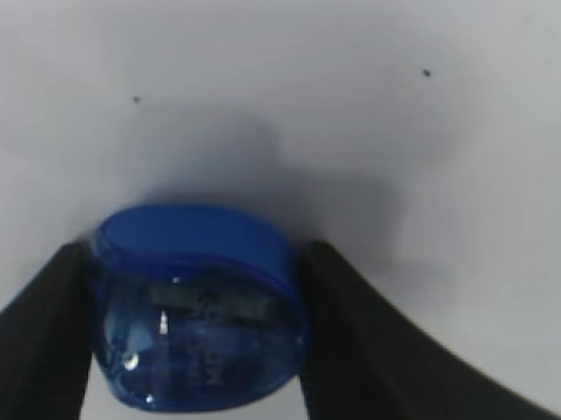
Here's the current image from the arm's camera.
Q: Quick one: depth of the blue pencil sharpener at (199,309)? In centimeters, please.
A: 10.1 cm.
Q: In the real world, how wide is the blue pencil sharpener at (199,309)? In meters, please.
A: 0.037 m.
